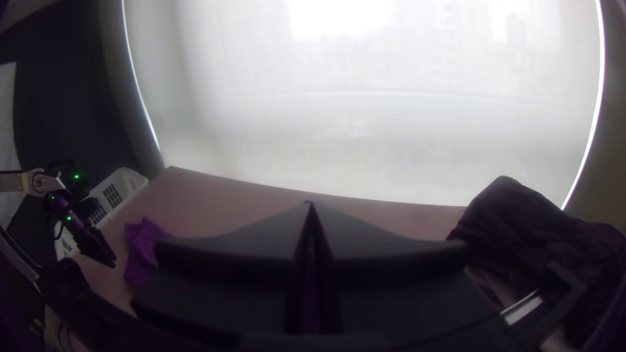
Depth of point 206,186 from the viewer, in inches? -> 25 in or so.
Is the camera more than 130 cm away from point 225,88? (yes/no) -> No.
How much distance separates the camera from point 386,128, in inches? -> Around 21 in.
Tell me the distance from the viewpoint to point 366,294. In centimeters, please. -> I'd say 4 cm.
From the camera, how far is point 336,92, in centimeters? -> 55 cm from the camera.
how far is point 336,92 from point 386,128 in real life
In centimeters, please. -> I'd say 15 cm.
